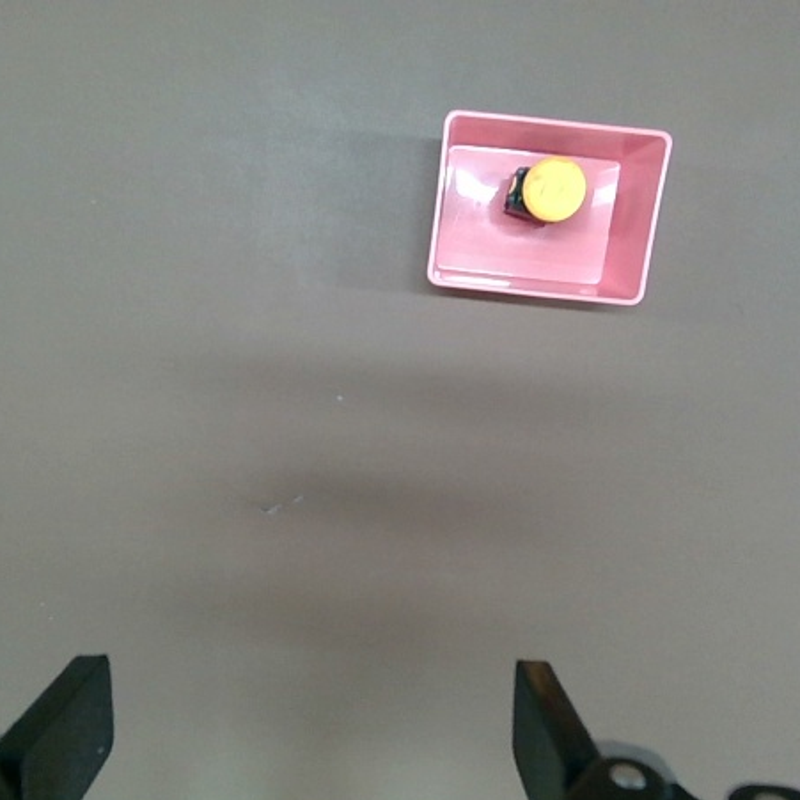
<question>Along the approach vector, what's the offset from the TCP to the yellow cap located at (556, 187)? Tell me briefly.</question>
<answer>That'd be 11.1 inches.</answer>
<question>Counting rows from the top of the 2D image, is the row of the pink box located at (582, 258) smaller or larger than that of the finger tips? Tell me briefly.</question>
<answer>The row number is smaller for the pink box located at (582, 258).</answer>
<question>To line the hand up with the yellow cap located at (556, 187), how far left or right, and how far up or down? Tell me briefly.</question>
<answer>5.2 inches right and 7.0 inches up.</answer>
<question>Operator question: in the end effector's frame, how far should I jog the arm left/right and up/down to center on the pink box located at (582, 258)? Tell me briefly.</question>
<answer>Go 7.0 inches right and 5.7 inches up.</answer>
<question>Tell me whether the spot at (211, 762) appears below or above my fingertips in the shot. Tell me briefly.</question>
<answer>In the shot, the spot at (211, 762) is below the fingertips.</answer>
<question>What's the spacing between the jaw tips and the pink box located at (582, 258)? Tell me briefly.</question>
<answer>I estimate 17.1 inches.</answer>
